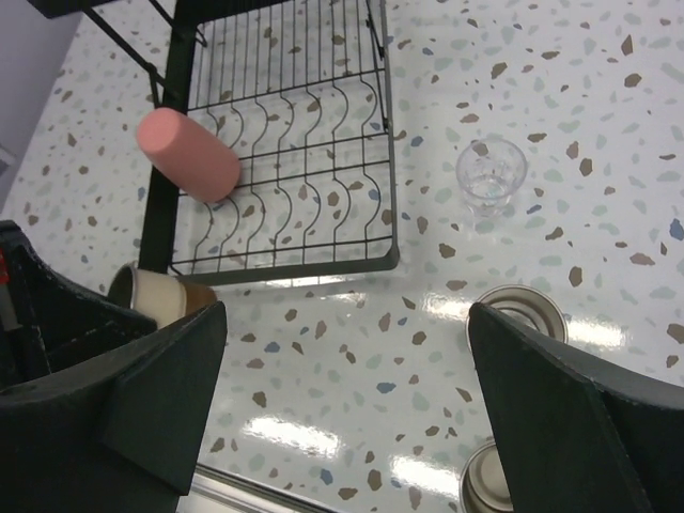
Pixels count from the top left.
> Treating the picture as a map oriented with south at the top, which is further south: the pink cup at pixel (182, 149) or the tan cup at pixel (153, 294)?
the pink cup
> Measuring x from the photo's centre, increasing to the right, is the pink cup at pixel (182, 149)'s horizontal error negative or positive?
negative
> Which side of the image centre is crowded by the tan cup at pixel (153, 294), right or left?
left
